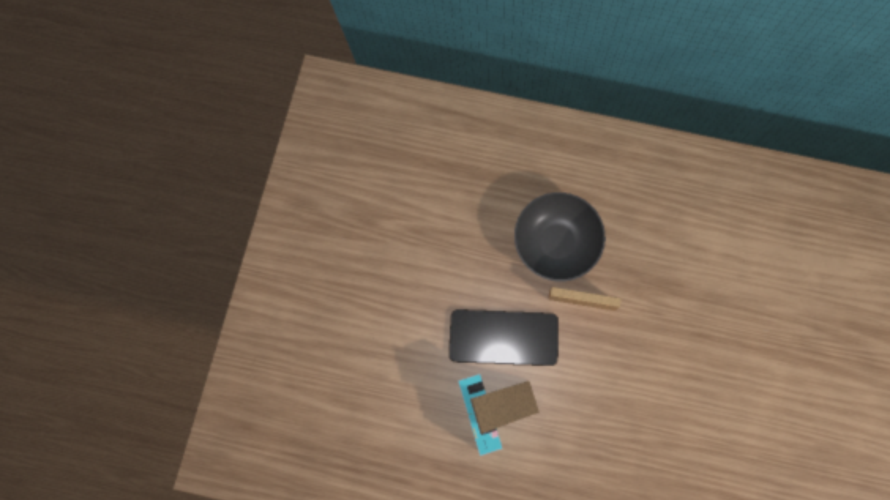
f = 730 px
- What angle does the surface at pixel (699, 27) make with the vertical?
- about 0°
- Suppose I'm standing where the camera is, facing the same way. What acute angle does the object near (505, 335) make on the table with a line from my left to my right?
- about 3°
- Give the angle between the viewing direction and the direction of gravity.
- about 12°
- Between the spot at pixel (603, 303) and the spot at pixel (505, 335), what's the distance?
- about 15.0cm
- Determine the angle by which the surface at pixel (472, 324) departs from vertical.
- about 90°
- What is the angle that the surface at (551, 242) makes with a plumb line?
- about 90°
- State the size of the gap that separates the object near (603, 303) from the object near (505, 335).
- about 1.9cm
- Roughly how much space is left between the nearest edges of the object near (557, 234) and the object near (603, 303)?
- about 0.9cm
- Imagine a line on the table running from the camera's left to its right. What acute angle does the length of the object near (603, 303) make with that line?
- about 10°
